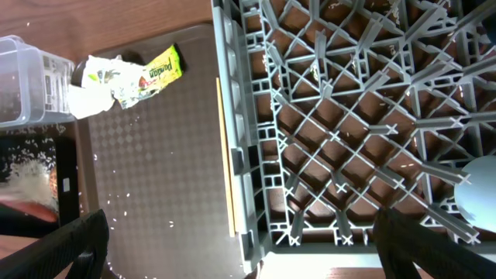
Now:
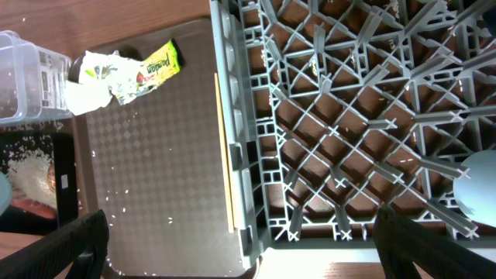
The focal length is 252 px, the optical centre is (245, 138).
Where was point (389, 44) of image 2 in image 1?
[390, 50]
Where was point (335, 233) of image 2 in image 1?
[337, 238]
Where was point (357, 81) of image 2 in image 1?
[358, 87]
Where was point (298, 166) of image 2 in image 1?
[299, 170]
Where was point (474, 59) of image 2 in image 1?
[474, 65]
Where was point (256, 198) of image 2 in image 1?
[257, 202]
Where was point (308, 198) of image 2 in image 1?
[309, 202]
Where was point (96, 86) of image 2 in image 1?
[99, 90]
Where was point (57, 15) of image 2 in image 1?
[61, 19]
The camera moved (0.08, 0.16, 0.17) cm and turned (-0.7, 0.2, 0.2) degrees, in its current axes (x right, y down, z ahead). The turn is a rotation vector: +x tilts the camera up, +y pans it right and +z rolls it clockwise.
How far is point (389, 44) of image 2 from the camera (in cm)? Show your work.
In image 1: (390, 50)
Lens distortion: small
Corrected for the turn = (390, 50) rotated by (0.7, -0.2, -0.2) degrees = (389, 46)
Shift in y = 46 - 44 = 2 px, too small to triangulate
Depth by eye ~ 30.8 cm
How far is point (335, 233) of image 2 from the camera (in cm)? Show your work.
In image 1: (337, 238)
Lens distortion: small
Corrected for the turn = (337, 238) rotated by (0.7, -0.2, -0.2) degrees = (336, 234)
Shift in x = 336 - 335 = 1 px, too small to triangulate
Depth by eye ~ 32.8 cm
